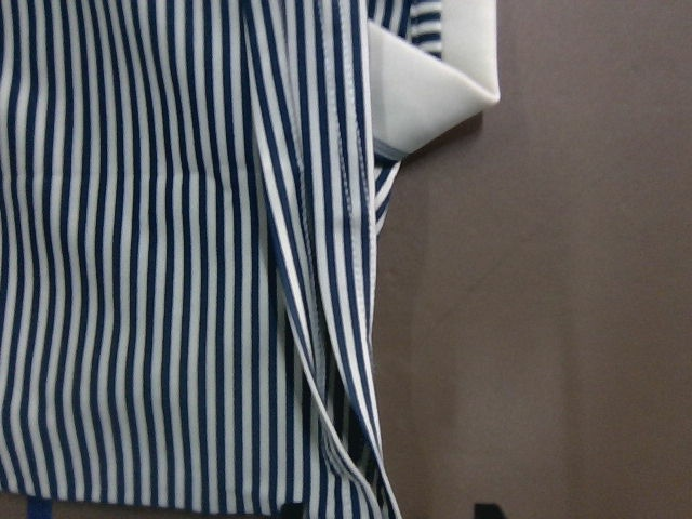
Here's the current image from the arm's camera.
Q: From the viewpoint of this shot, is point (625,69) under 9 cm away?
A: no
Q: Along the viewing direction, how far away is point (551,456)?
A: 18.8 cm
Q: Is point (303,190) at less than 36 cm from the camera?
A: yes
